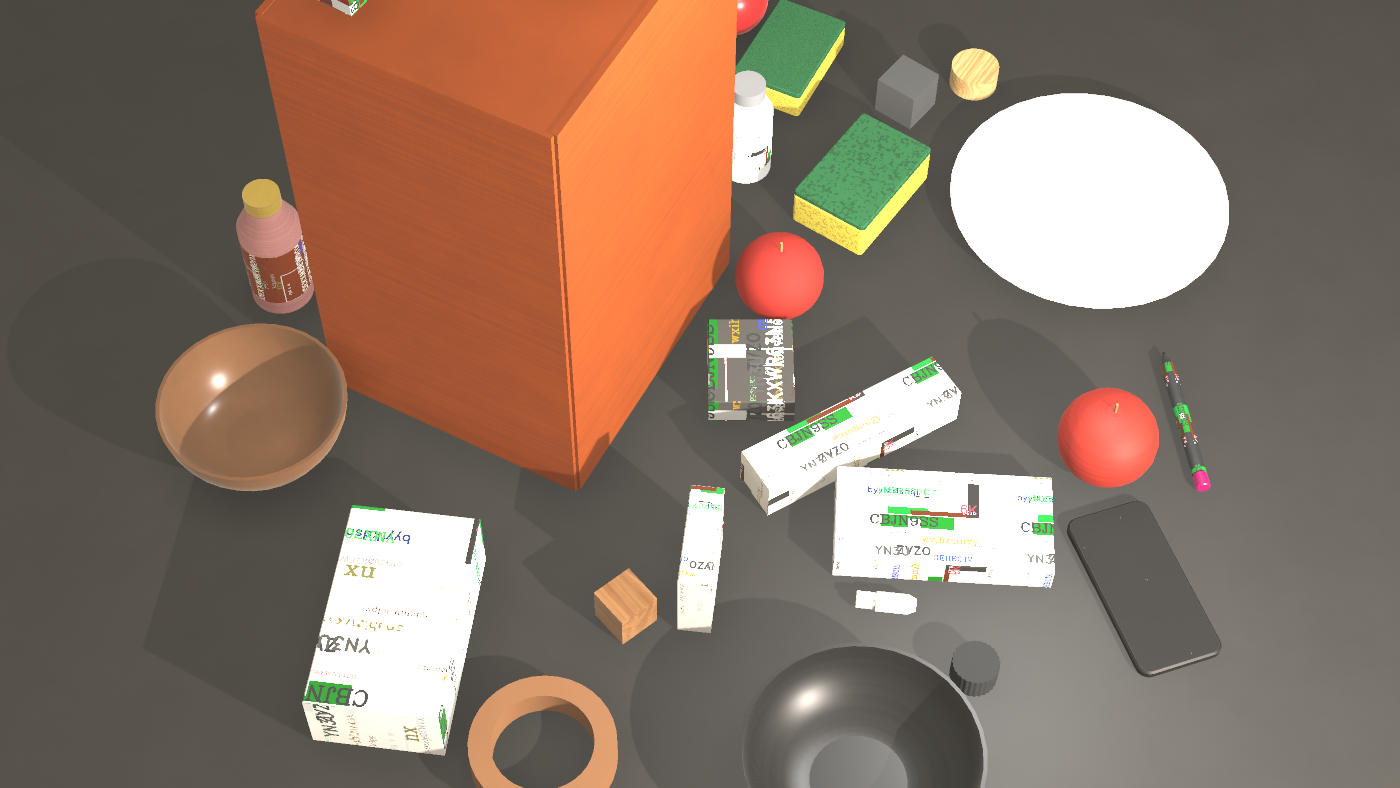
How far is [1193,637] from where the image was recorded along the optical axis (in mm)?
1720

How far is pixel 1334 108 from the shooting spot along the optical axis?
2.038 metres

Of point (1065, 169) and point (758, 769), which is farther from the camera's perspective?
point (1065, 169)

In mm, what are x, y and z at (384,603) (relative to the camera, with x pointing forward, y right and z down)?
(1669, -233, 155)

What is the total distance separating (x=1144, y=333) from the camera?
1.893 metres

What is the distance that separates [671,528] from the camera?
178.0 centimetres

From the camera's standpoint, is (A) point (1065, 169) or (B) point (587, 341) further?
(A) point (1065, 169)

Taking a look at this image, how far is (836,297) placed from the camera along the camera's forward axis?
1912 mm

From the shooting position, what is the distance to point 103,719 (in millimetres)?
1682

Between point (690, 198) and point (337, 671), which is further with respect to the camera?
point (690, 198)

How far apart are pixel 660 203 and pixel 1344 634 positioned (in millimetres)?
619

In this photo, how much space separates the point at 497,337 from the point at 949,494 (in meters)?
0.379

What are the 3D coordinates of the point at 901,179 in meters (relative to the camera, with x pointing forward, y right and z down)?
(1.934, 0.173, -0.184)

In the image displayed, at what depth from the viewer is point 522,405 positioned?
5.690 ft

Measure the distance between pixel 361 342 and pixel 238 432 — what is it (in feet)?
0.438

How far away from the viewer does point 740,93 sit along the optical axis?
190.3 cm

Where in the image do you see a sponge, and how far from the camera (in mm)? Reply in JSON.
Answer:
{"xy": [793, 53], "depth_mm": 2029}

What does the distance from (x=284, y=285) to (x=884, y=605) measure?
56.4 cm
